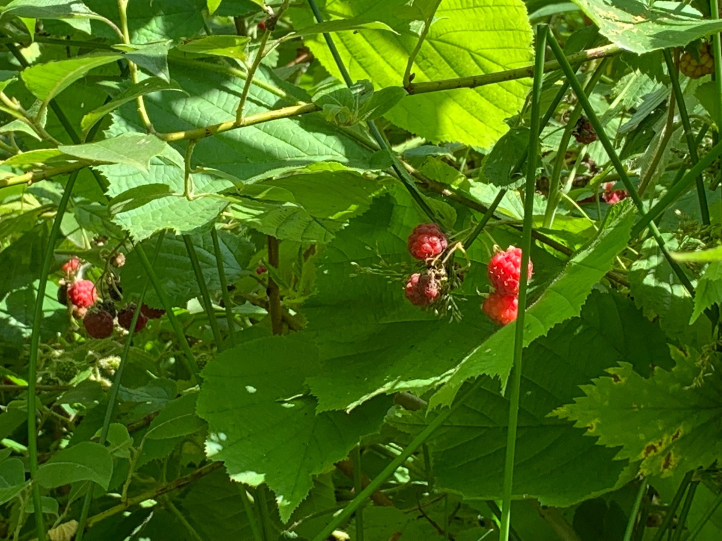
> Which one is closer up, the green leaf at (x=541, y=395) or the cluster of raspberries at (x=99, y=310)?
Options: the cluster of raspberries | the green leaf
the green leaf
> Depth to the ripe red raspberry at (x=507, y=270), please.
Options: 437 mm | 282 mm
437 mm
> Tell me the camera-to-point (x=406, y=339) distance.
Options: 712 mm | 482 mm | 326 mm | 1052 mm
482 mm
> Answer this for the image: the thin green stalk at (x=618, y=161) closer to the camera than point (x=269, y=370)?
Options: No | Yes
Yes
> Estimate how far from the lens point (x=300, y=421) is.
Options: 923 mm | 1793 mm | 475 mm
475 mm
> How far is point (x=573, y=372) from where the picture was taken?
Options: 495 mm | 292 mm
495 mm
